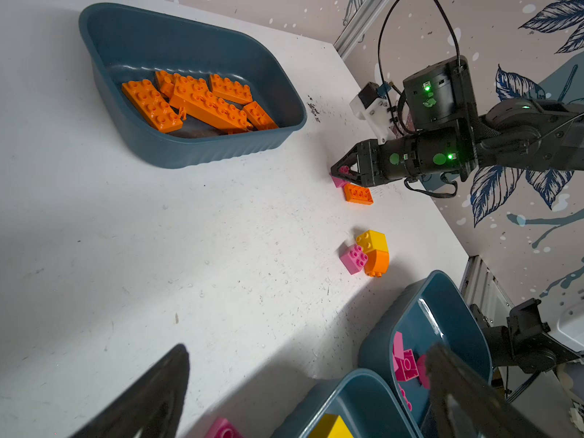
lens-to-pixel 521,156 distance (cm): 25.0
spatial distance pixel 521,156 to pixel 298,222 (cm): 27.3
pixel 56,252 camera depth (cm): 21.0
